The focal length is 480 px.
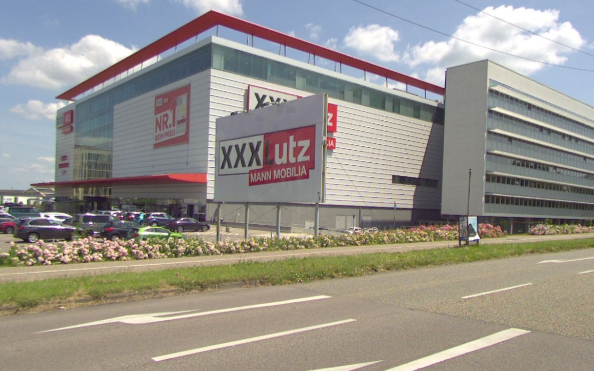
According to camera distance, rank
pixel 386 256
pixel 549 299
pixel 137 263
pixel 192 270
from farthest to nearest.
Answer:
pixel 386 256, pixel 137 263, pixel 192 270, pixel 549 299

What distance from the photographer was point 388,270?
1253 cm

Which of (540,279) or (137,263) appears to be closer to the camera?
(540,279)

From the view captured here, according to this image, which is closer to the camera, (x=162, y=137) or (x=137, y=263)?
(x=137, y=263)

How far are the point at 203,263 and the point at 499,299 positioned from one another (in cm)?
671

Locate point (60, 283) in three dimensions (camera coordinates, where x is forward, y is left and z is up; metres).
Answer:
(8.24, 4.16, -1.65)

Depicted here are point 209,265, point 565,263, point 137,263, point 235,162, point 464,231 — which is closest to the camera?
point 209,265

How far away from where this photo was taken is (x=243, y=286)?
31.9 ft

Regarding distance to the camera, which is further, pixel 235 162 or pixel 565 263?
pixel 235 162

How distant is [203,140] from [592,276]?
191ft

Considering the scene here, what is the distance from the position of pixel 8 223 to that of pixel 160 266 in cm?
3792

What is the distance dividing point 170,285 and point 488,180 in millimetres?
79631

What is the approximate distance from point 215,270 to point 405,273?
4.76 meters

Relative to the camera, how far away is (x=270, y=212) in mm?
72078

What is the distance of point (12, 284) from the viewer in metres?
7.82

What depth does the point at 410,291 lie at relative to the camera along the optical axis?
30.2ft

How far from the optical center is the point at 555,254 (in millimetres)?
17918

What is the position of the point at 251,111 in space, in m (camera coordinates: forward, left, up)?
(22.99, 2.15, 3.36)

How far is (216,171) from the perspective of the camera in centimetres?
2500

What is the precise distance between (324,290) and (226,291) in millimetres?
1894

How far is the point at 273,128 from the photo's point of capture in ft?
70.9

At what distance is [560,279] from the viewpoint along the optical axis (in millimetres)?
11112

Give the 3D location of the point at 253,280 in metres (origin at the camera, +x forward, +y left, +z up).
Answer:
(10.01, 0.92, -1.90)
